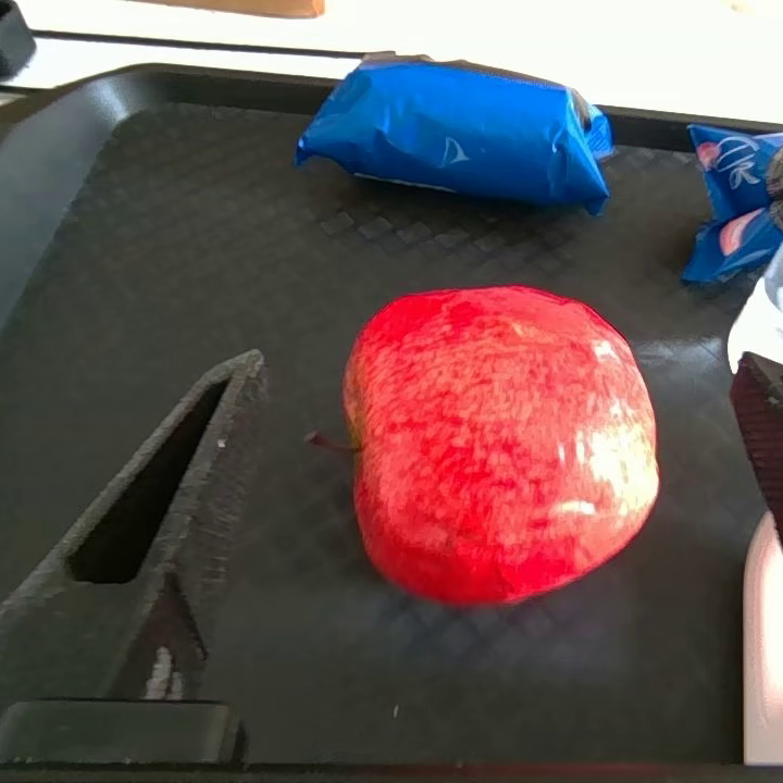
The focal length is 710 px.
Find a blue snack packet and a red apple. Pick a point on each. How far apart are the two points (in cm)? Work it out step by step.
Blue snack packet: at (454, 136), depth ≈ 26.7 cm
Red apple: at (501, 439), depth ≈ 15.5 cm
Difference in the image plane ≈ 10.8 cm
Depth difference = 26.7 - 15.5 = 11.2 cm
Total distance = sqrt(difference in the image plane^2 + depth difference^2) = sqrt(10.8^2 + 11.2^2) = 15.6 cm
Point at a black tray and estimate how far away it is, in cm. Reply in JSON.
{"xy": [72, 271], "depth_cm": 27.6}
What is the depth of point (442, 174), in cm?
27.5
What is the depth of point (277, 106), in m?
0.34
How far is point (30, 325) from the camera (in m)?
0.26
